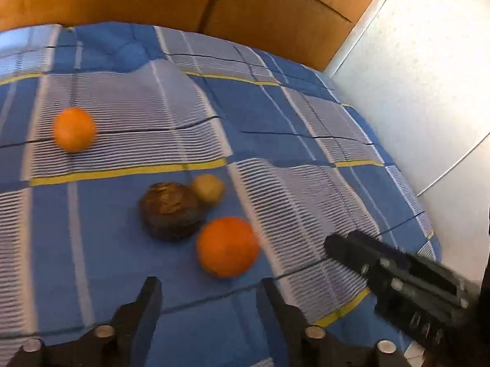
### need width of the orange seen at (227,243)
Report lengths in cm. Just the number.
3.8

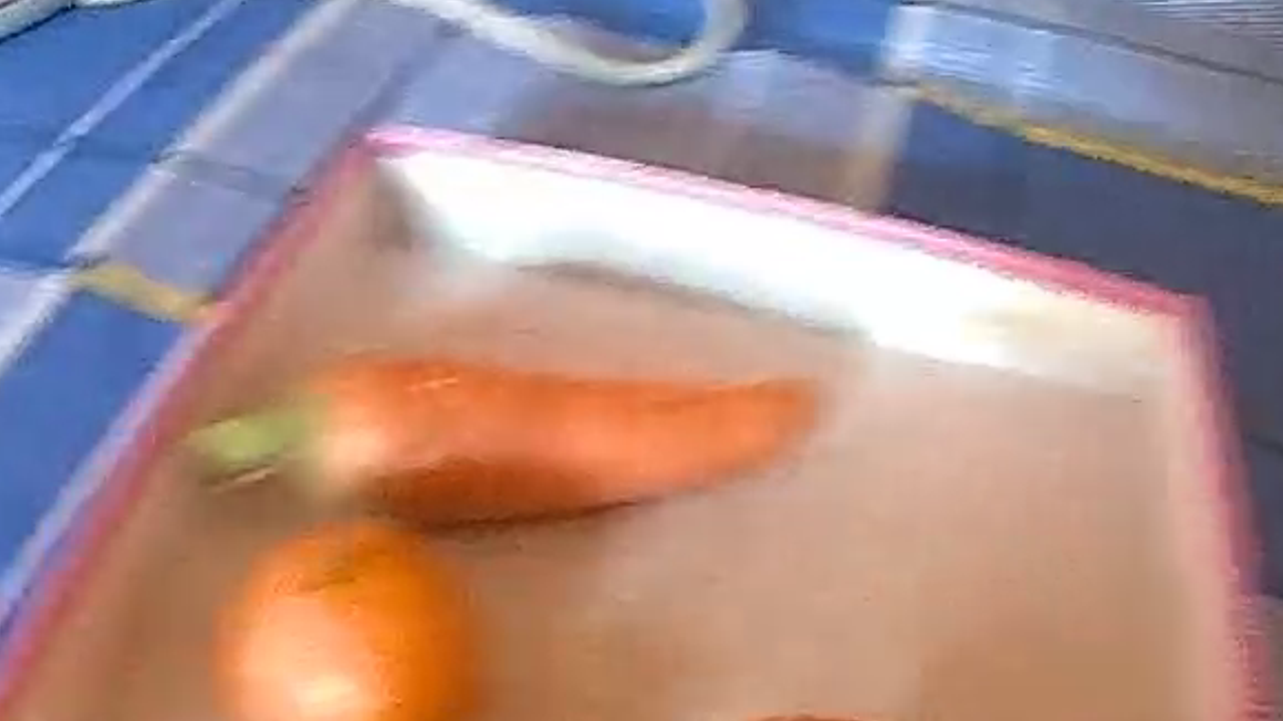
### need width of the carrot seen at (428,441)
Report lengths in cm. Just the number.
2.7

